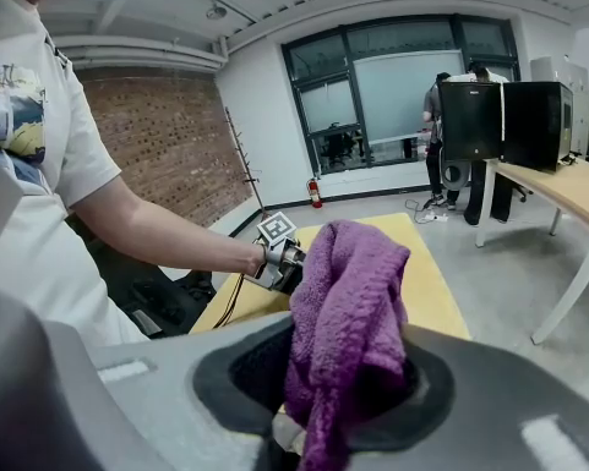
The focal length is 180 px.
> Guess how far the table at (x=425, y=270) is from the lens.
approximately 0.35 meters
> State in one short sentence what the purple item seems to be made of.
The purple item seems to be made of soft, fluffy fabric.
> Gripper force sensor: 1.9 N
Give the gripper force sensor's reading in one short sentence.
The gripper force sensor reads 1.9 N.
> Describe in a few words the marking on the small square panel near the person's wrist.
Black-and-white square fiducial code
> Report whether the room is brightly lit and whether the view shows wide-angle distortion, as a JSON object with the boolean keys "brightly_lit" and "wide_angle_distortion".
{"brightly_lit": true, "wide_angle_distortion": true}
